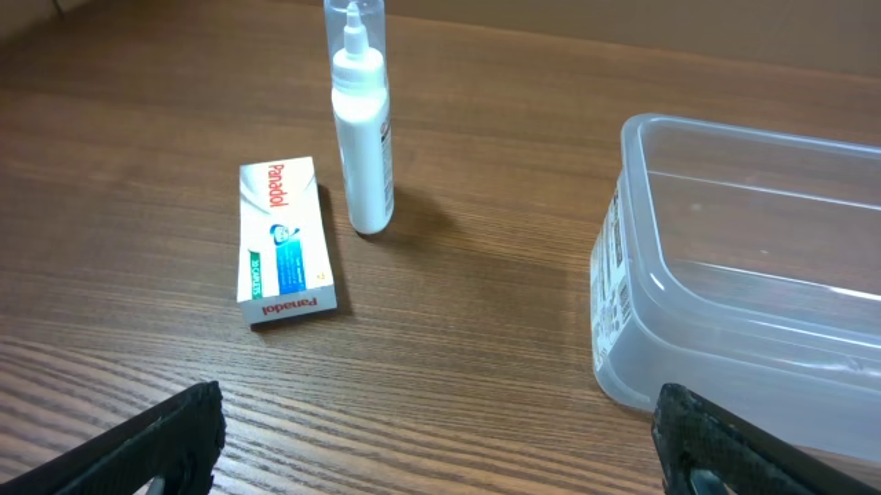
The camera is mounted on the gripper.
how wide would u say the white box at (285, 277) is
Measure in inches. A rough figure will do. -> 2 inches
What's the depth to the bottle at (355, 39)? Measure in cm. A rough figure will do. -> 22 centimetres
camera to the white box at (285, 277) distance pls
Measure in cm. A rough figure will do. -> 24 centimetres
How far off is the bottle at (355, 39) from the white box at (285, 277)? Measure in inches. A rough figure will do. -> 5 inches
